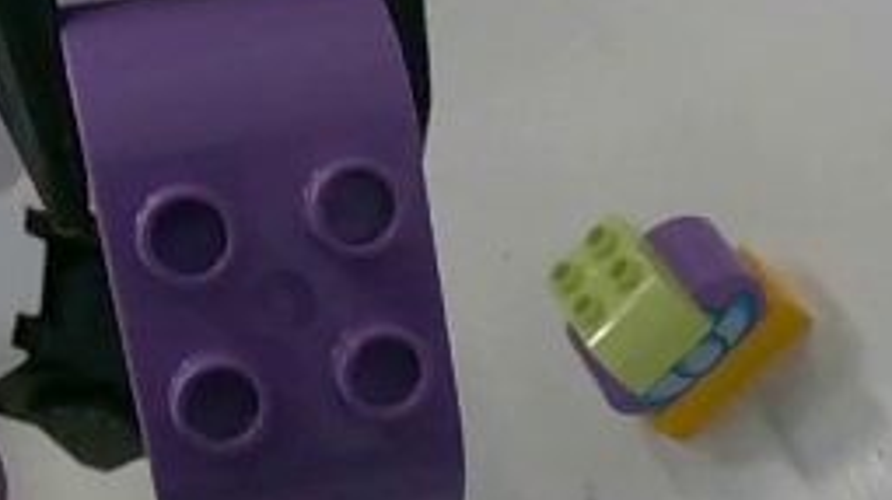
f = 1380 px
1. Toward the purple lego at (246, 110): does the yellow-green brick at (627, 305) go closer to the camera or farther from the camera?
closer
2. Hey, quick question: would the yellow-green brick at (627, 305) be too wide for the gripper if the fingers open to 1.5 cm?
yes
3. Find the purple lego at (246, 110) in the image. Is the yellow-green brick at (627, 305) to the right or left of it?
right
